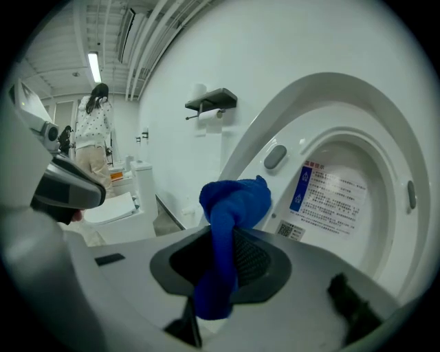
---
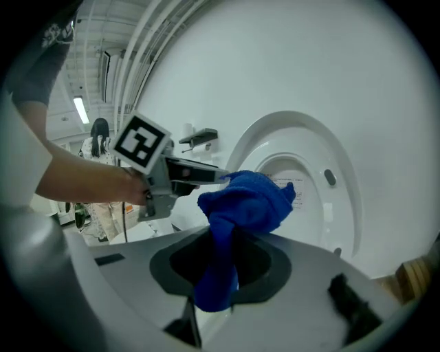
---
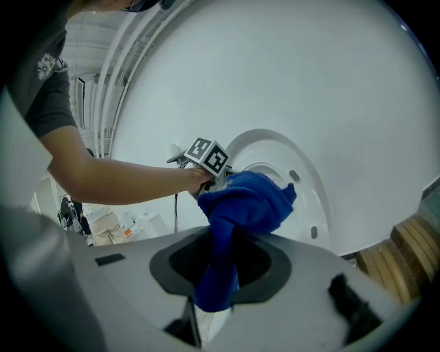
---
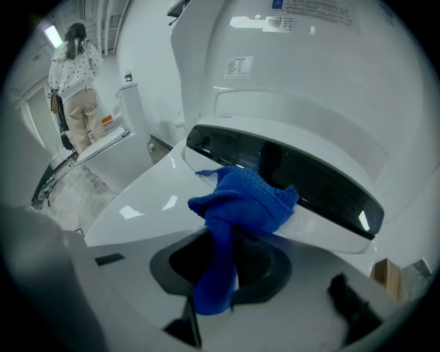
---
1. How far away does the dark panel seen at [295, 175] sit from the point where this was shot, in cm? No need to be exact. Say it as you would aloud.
Nine centimetres.
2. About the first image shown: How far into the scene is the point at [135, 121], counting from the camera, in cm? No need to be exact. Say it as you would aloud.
Two hundred forty-eight centimetres.
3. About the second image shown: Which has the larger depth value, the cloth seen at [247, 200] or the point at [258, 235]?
The cloth seen at [247, 200].
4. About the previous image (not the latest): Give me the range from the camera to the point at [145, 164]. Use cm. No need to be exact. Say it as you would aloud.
One hundred twelve centimetres.
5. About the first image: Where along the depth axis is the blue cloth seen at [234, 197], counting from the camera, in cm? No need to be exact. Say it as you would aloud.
Eleven centimetres.
